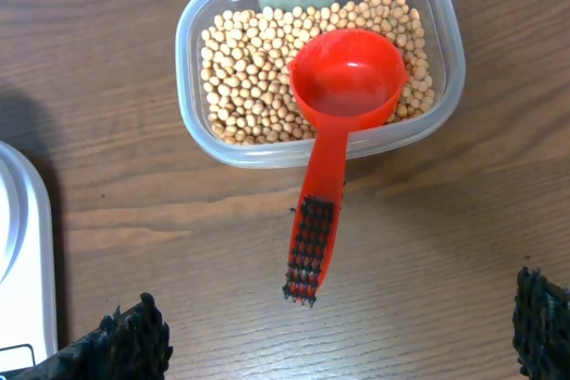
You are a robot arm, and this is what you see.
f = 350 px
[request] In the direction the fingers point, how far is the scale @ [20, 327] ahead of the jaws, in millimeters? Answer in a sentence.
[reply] Ignoring sideways offset, the scale @ [20, 327] is ahead of the fingertips along the tool axis by 103 millimeters.
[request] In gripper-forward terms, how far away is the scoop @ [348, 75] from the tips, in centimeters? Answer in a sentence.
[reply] The fingertips would draw even with the scoop @ [348, 75] after a forward move of 15.6 centimeters.
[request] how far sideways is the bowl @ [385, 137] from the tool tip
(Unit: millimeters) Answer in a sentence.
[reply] The lateral move that lines the hand up with the bowl @ [385, 137] is 30 millimeters to the right.
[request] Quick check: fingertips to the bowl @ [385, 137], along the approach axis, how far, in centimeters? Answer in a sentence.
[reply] The approach-axis offset between the TCP and the bowl @ [385, 137] is 11.1 centimeters.
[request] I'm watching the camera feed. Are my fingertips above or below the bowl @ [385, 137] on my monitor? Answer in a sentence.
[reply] The fingertips appear below the bowl @ [385, 137] in the image.
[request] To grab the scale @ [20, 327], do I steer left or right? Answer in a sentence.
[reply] To grasp the scale @ [20, 327], the jaws have to slide left.
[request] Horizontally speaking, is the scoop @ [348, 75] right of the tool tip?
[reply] Yep
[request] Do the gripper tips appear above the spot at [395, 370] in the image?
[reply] Yep.
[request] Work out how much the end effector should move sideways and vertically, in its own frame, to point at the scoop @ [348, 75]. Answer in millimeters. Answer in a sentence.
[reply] Aligning the claw with the scoop @ [348, 75] in the gripper's own frame takes 12 millimeters to the right and 47 millimeters up.
